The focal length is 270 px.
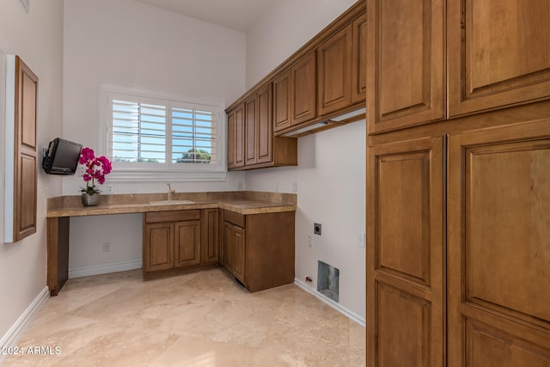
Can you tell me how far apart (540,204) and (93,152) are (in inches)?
154

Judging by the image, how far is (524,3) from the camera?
837mm

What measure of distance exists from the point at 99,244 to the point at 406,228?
3877 mm

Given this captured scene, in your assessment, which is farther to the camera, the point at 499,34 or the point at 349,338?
the point at 349,338

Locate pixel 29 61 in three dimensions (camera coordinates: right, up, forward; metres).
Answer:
(-2.11, 1.05, 2.35)

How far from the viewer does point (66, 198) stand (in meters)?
3.42

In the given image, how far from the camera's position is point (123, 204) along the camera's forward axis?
11.6 ft

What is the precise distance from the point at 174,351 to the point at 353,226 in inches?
67.3

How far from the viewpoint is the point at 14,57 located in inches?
76.5

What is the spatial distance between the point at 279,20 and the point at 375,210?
10.7 feet

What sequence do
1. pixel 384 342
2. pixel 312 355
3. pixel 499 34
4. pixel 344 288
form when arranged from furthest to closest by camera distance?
pixel 344 288 → pixel 312 355 → pixel 384 342 → pixel 499 34

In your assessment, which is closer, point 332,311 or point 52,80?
point 332,311

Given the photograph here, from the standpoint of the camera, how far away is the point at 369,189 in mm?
1390

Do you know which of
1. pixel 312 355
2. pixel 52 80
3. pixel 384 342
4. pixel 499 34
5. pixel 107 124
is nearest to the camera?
pixel 499 34

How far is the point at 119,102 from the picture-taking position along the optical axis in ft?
12.3

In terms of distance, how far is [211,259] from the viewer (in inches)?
147

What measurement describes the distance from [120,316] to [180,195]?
1.94 m

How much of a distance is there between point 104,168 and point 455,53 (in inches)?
139

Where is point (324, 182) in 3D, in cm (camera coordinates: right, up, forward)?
(50, 1, 278)

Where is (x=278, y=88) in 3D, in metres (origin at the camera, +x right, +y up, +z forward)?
(0.03, 1.03, 2.96)

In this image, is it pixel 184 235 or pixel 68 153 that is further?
pixel 184 235

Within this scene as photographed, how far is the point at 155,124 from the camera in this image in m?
3.95

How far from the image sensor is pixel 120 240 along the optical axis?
3785 mm
